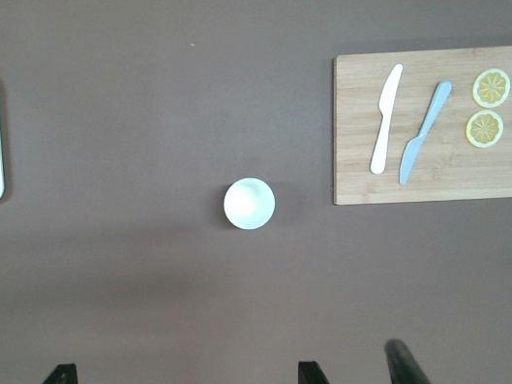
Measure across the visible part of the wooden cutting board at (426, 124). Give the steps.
Real size ~ 23.7 cm
Opposite edges: (423, 52), (430, 200)
Apparent size = sqrt((430 - 423)**2 + (200 - 52)**2) = 148 px
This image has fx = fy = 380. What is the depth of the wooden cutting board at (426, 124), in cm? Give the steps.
Distance = focal length * real size / apparent size = 380 * 23.7 / 148 = 60.9 cm
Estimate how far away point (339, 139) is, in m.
0.61
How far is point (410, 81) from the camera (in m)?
0.60
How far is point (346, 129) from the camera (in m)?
0.61
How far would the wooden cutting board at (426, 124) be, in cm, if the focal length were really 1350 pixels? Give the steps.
Distance = focal length * real size / apparent size = 1350 * 23.7 / 148 = 216.2 cm
